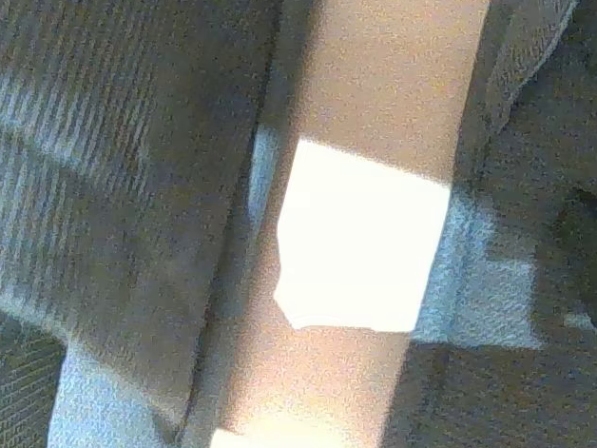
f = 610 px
camera-to-pixel (x=515, y=23) distance (centimeters): 13.3
pixel (x=476, y=3)–pixel (x=515, y=23) distance (centimeters): 0.9
pixel (x=476, y=3) distance from viewpoint (centimeters): 13.5
d(pixel (x=276, y=146), pixel (x=521, y=188)) (centimeters): 5.6
pixel (x=297, y=155) depth (centimeters): 14.6
pixel (x=471, y=3) to pixel (x=297, y=155) straight line (centimeters): 5.1
